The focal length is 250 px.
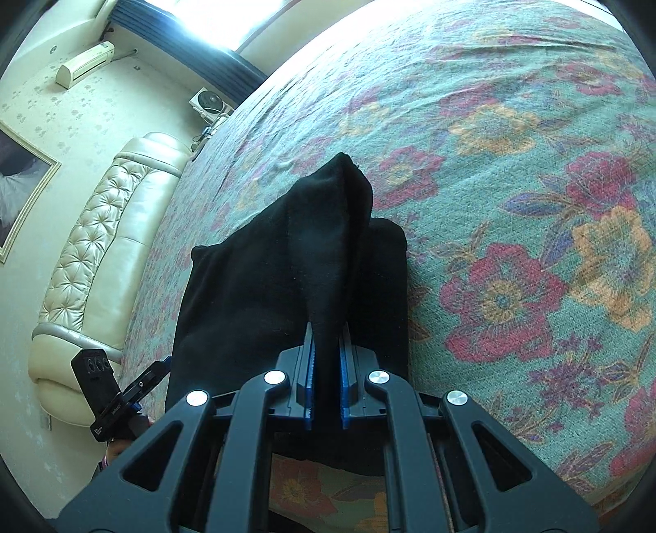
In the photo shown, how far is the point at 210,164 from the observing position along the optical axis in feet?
3.127

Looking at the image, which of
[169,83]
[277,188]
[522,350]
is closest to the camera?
[522,350]

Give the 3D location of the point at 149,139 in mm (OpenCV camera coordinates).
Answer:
(-1367, -983, 1398)

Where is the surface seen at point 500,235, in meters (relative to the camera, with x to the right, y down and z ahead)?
(0.121, -0.022, 0.145)

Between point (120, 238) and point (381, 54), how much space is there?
1.494 meters

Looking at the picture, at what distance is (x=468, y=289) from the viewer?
0.484 feet

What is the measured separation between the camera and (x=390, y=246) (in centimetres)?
18.0

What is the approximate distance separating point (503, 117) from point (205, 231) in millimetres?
625

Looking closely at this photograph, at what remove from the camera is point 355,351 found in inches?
4.11

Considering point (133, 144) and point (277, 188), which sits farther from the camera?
point (133, 144)

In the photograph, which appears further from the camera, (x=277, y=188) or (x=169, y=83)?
(x=169, y=83)

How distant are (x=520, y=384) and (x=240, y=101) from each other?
320.2cm

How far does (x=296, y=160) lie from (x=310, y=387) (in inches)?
14.99

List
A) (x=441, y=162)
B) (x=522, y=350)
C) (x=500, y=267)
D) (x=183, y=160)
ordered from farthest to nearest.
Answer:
1. (x=183, y=160)
2. (x=441, y=162)
3. (x=500, y=267)
4. (x=522, y=350)

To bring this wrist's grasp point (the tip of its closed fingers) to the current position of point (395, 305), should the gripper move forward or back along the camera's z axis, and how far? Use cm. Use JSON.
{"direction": "forward", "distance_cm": 3.1}

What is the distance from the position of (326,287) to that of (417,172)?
0.535ft

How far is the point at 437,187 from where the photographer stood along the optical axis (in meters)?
0.201

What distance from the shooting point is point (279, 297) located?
0.678 ft

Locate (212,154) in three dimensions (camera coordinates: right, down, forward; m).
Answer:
(-0.545, -0.538, 1.033)

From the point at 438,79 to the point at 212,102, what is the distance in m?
2.743

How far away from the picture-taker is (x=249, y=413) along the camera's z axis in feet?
0.211

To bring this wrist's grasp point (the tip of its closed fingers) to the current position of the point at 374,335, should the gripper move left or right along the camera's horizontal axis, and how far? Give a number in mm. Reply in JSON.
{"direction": "right", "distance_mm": 28}

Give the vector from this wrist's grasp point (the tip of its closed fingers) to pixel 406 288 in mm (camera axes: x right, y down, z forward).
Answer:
(53, -22, 35)

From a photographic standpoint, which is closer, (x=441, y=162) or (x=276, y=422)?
(x=276, y=422)

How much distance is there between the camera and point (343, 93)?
0.399 meters

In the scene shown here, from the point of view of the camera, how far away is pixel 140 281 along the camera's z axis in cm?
107.9

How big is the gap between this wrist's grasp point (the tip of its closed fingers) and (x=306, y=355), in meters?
0.029
